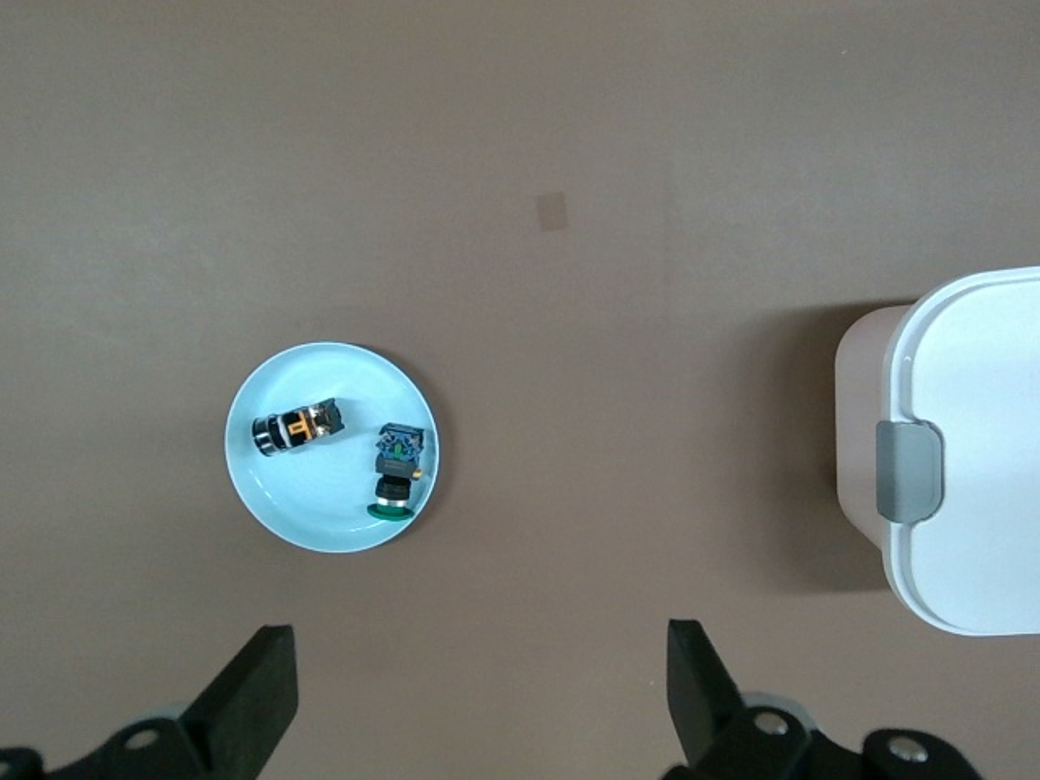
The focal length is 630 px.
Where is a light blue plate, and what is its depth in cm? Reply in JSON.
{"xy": [312, 491], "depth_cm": 55.7}
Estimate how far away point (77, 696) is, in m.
0.595
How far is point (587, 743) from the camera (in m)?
0.587
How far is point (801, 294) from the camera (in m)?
0.526
